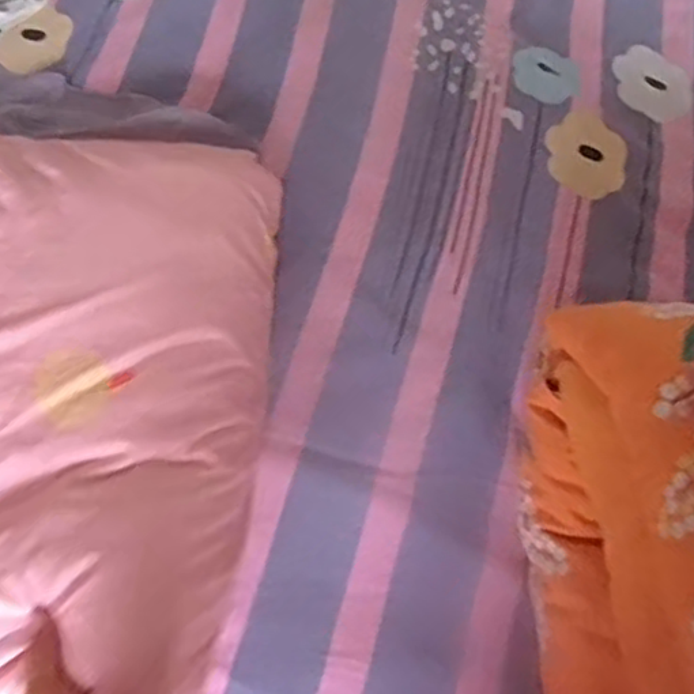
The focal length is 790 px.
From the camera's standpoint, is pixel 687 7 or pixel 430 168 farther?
pixel 687 7

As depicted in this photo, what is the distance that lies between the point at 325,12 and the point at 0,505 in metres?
0.546

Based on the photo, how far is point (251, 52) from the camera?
2.474 feet

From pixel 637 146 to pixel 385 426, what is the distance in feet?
1.265

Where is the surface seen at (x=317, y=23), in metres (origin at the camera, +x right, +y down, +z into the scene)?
(-0.028, -0.322, 0.763)

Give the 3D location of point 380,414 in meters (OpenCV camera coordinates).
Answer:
(0.026, 0.055, 0.698)

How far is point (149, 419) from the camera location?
0.576m

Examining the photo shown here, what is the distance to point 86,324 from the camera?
1.909ft

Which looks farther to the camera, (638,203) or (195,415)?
(638,203)

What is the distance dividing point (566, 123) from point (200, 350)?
450 millimetres

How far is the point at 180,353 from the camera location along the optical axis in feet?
1.970

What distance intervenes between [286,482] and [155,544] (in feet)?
0.494

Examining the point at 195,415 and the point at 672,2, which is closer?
the point at 195,415

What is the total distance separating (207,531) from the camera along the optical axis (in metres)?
0.569

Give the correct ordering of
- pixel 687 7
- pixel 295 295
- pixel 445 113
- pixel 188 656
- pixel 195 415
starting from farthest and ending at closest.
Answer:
pixel 687 7 > pixel 445 113 > pixel 295 295 > pixel 195 415 > pixel 188 656

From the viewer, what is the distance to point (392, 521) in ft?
2.224

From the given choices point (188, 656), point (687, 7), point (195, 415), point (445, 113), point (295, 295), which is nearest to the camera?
point (188, 656)

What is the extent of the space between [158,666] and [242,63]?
530mm

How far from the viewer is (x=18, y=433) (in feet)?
1.813

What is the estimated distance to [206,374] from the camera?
0.609 metres

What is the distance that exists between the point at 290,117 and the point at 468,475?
35.5cm

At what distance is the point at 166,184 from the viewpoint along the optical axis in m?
0.631

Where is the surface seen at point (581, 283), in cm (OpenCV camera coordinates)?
(21.7, -6.2, 78.3)
